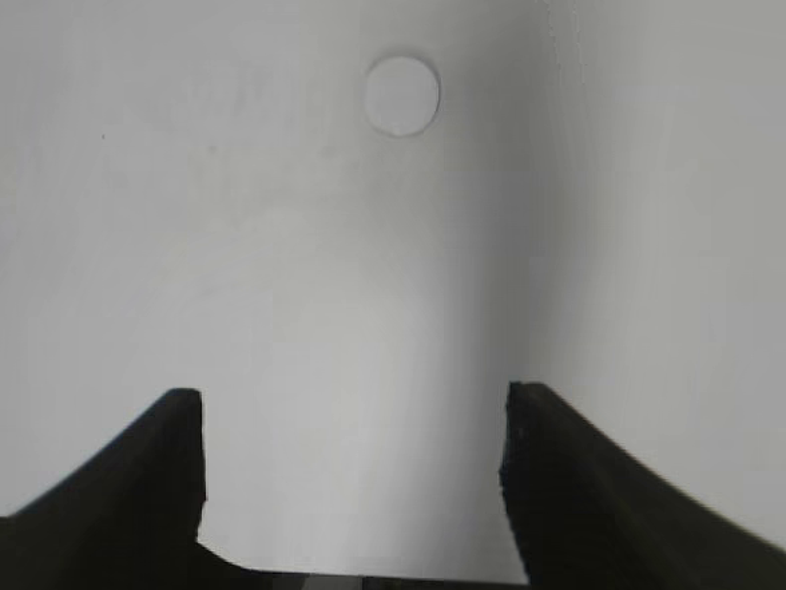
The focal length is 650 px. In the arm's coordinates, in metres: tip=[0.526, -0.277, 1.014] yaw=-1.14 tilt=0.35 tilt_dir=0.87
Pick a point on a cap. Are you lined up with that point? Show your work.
Cap: pixel (401, 95)
Where the gripper would land: (413, 296)
Gap right in the image: about -0.007 m
Gap up in the image: about 0.103 m
Image right, in the arm's axes = (cos(yaw), sin(yaw)) = (cos(-1.14), sin(-1.14)) = (0.418, -0.909)
Image up, in the arm's axes = (-sin(yaw), cos(yaw)) = (0.909, 0.418)
Move = gap right * image right + gap up * image up = -0.007 * (0.418, -0.909) + 0.103 * (0.909, 0.418) = (0.091, 0.049) m
Goal = tip + move = (0.526, -0.277) + (0.091, 0.049) = (0.617, -0.228) m
Length of the move = sqrt(0.091^2 + 0.049^2) = 0.103 m
Lined up (within 0.02 m)? 0.103 >= 0.02, so no
